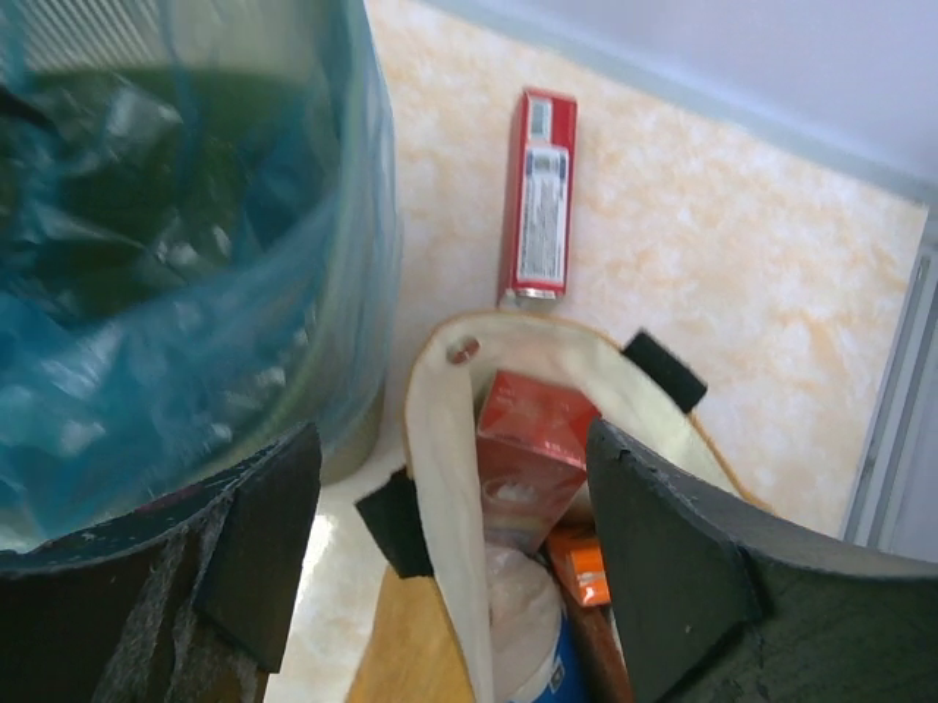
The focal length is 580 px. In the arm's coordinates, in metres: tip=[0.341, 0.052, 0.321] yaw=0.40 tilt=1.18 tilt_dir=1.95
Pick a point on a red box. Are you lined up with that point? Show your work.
Red box: pixel (532, 431)
Where the gripper would land if lowered straight down: (449, 465)
Offset right in the picture ≈ 0.039 m
Offset up in the picture ≈ 0.020 m
Picture right, in the arm's axes = (cos(yaw), sin(yaw)) = (cos(0.40), sin(0.40)) = (0.921, 0.389)
Picture up, in the arm's axes = (-sin(yaw), cos(yaw)) = (-0.389, 0.921)
Move = offset right × picture right + offset up × picture up = 0.039 × (0.921, 0.389) + 0.020 × (-0.389, 0.921) = (0.028, 0.034) m
New position = tip + move = (0.341, 0.052) + (0.028, 0.034) = (0.369, 0.086) m
Length of the move = √(0.028² + 0.034²) = 0.044 m
Lined up (within 0.02 m)? 0.044 ≥ 0.02, so no
